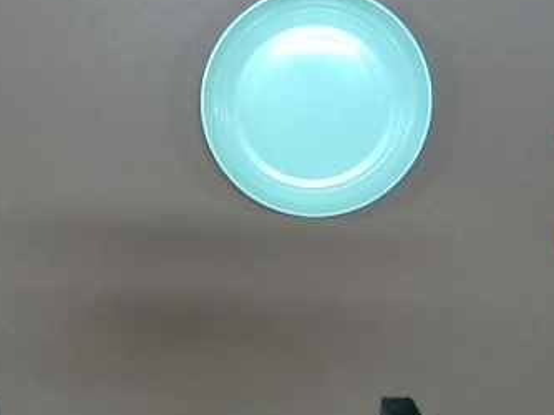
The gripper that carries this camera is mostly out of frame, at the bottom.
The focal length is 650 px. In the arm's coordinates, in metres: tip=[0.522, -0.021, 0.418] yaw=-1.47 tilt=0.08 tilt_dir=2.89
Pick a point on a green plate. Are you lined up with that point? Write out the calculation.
Green plate: at (317, 95)
Spot straight below the gripper: (234, 162)
Offset right in the image ≈ 0.074 m
Offset up in the image ≈ 0.057 m
Image right, in the arm's axes = (cos(yaw), sin(yaw)) = (cos(-1.47), sin(-1.47)) = (0.101, -0.995)
Image up, in the arm's axes = (-sin(yaw), cos(yaw)) = (0.995, 0.101)
Move = offset right * image right + offset up * image up = 0.074 * (0.101, -0.995) + 0.057 * (0.995, 0.101) = (0.064, -0.068) m
Target = tip + move = (0.522, -0.021) + (0.064, -0.068) = (0.586, -0.089) m
Distance to move = sqrt(0.064^2 + (-0.068)^2) = 0.093 m
Lined up (within 0.02 m)? 0.093 >= 0.02, so no
